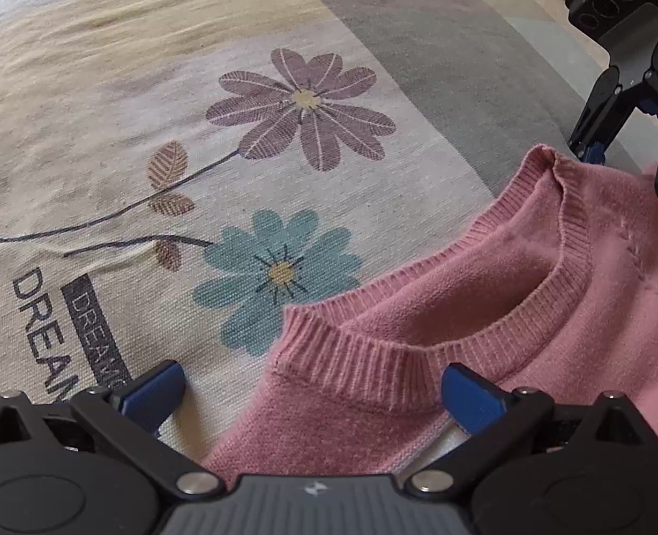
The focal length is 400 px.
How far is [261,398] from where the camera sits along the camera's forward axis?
0.13 meters

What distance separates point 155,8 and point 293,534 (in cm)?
31.2

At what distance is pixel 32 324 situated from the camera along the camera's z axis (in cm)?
12.8

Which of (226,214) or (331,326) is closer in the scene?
(331,326)

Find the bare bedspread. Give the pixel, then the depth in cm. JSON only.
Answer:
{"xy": [116, 135], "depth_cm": 17.5}

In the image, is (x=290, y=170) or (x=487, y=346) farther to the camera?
(x=290, y=170)

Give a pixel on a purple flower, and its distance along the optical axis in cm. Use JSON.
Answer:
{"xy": [303, 107], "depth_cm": 21.4}

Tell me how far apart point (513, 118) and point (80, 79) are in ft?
0.98

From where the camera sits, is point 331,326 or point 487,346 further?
point 487,346

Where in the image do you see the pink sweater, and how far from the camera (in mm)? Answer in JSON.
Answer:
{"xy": [506, 316], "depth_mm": 179}

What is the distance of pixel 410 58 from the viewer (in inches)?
10.31

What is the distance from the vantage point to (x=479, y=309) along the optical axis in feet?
0.57

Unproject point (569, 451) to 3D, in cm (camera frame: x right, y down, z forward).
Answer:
(4.8, 3.6, 6.2)

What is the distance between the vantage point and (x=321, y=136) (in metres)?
0.21

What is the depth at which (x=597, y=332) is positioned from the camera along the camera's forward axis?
0.18 metres

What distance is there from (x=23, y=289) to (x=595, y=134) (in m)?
0.38

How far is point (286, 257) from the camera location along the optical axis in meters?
0.17

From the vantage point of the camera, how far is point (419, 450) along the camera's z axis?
138mm

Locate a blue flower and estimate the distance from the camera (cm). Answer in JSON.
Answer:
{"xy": [277, 274], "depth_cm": 16.9}

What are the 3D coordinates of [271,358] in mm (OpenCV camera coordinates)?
(-21, 33, 141)

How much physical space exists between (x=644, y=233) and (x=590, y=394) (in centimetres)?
14.5
